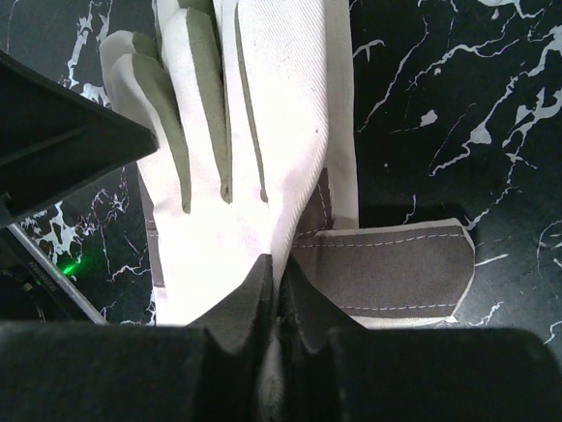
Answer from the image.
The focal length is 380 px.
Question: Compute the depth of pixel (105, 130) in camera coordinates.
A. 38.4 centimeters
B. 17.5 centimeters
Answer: B

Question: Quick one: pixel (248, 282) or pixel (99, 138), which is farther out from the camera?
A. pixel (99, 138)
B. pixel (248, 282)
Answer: A

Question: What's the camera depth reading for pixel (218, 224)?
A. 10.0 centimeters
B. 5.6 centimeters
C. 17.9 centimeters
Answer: C

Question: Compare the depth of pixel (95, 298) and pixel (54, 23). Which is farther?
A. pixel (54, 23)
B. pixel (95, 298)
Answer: B

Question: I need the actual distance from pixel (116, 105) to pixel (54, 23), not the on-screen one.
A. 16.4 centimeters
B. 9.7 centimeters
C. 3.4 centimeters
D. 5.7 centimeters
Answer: B

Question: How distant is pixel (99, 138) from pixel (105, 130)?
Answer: 0.5 centimeters

